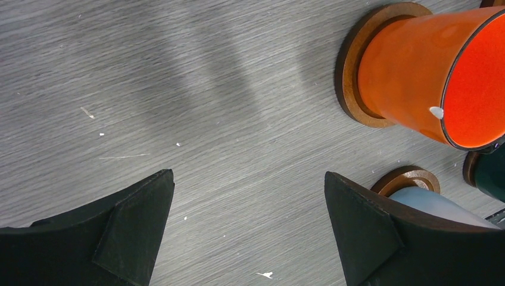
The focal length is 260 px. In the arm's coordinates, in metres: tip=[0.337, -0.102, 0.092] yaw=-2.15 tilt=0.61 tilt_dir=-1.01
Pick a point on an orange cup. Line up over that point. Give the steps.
Orange cup: pixel (432, 68)
Spot straight below the gripper: (223, 137)
Offset right in the image ≈ 0.111 m
Offset up in the image ≈ 0.058 m
Image right, in the arm's axes = (cos(yaw), sin(yaw)) = (cos(-2.15), sin(-2.15)) = (-0.547, -0.837)
Image up, in the arm's axes = (-sin(yaw), cos(yaw)) = (0.837, -0.547)
Move = offset right · image right + offset up · image up = 0.111 · (-0.547, -0.837) + 0.058 · (0.837, -0.547) = (-0.012, -0.125) m
Target = tip + move = (0.337, -0.102) + (-0.012, -0.125) = (0.325, -0.227) m
Length of the move = √((-0.012)² + (-0.125)²) = 0.126 m
Lined up before the move (within 0.02 m)? 0.126 ≥ 0.02, so no
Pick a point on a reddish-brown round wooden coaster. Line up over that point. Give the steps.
Reddish-brown round wooden coaster: pixel (409, 176)
Spot straight below the gripper: (223, 137)
Offset right in the image ≈ 0.208 m
Offset up in the image ≈ -0.060 m
Image right, in the arm's axes = (cos(yaw), sin(yaw)) = (cos(-2.15), sin(-2.15)) = (-0.547, -0.837)
Image up, in the arm's axes = (-sin(yaw), cos(yaw)) = (0.837, -0.547)
Move = offset right · image right + offset up · image up = 0.208 · (-0.547, -0.837) + (-0.060) · (0.837, -0.547) = (-0.164, -0.141) m
Target = tip + move = (0.337, -0.102) + (-0.164, -0.141) = (0.173, -0.243) m
Length of the move = √((-0.164)² + (-0.141)²) = 0.216 m
Lined up before the move (within 0.02 m)? 0.216 ≥ 0.02, so no
